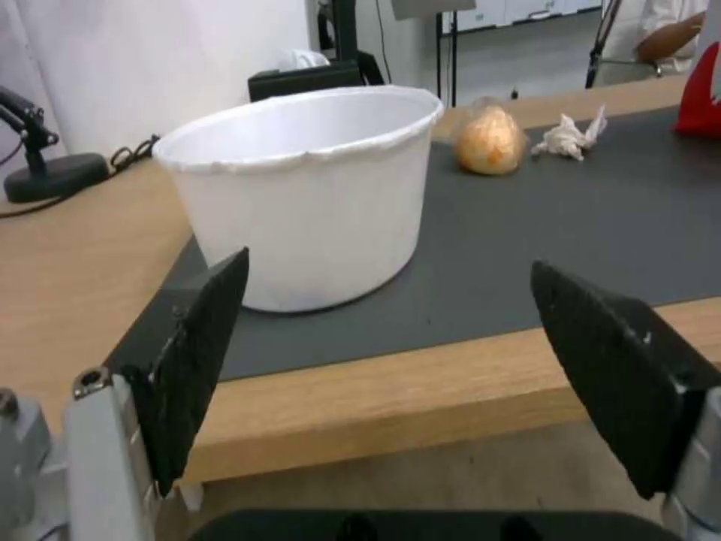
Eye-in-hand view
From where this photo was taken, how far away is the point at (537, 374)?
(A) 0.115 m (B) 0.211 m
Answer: (B) 0.211 m
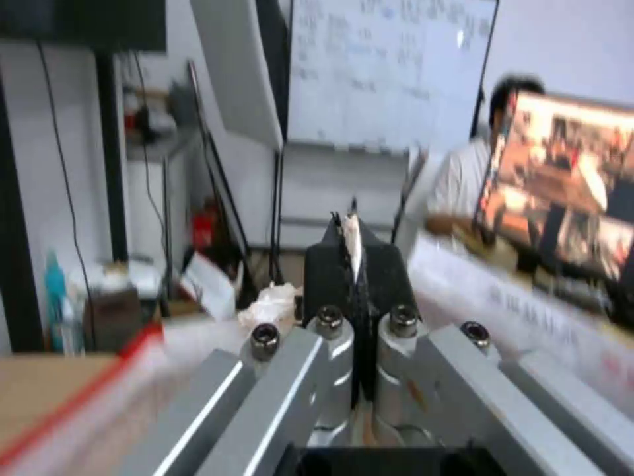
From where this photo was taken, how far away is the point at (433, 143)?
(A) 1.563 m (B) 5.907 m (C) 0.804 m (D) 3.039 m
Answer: (D) 3.039 m
